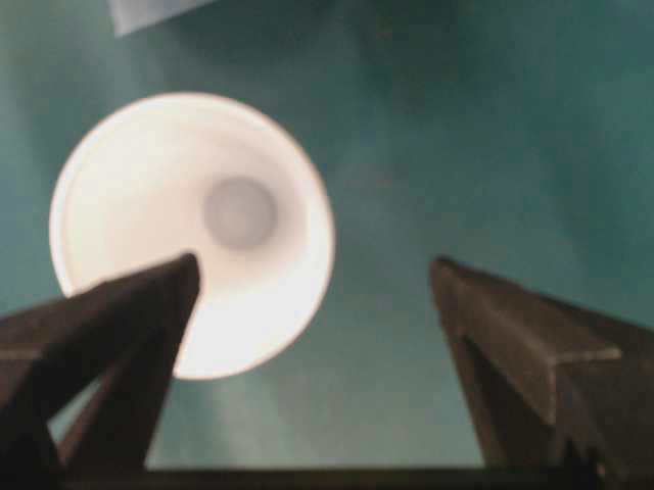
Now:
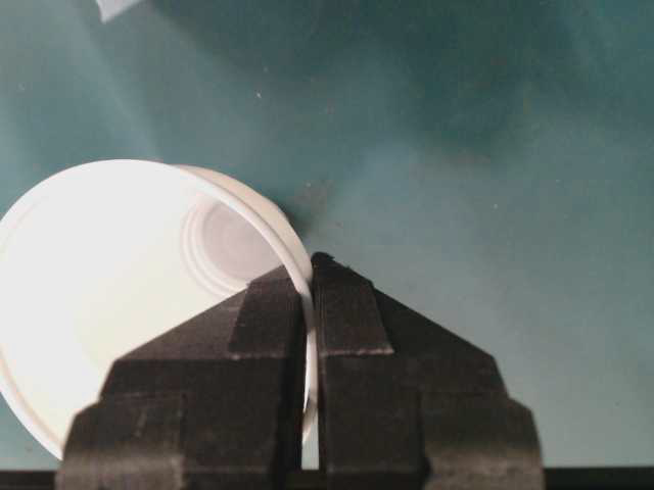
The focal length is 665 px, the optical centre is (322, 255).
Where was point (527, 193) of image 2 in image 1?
[445, 209]
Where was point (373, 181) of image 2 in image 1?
[327, 187]
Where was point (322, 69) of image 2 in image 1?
[296, 94]
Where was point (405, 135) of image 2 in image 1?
[355, 152]
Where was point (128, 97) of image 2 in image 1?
[134, 96]
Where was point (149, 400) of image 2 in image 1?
on the gripper
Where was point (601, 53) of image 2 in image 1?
[505, 108]
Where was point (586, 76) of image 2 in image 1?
[493, 123]
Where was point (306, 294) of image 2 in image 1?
moved
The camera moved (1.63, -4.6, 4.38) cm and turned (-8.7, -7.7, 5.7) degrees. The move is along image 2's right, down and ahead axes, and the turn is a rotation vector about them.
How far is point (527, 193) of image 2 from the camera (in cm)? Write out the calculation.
Same point in image 1: (445, 209)
Lens distortion: small
Corrected for the turn = (445, 209) rotated by (8.7, 7.7, -5.7) degrees = (534, 85)
Shift in y = 85 - 193 = -108 px
Pixels from centre = 85 - 255 = -170 px
Depth = (focal length * move down - pixels from centre * move ahead) / shift = (665 * (-4.6) - (-170) * 4.38) / (-108) = (-3059 - (-744.6)) / (-108) = -2314.4 / (-108) = 21.4 cm
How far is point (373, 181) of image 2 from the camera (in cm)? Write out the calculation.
Same point in image 1: (327, 187)
Lens distortion: small
Corrected for the turn = (327, 187) rotated by (8.7, 7.7, -5.7) degrees = (406, 77)
Shift in y = 77 - 181 = -104 px
Pixels from centre = 77 - 255 = -178 px
Depth = (focal length * move down - pixels from centre * move ahead) / shift = (665 * (-4.6) - (-178) * 4.38) / (-104) = (-3059 - (-779.64)) / (-104) = -2279.36 / (-104) = 21.9 cm
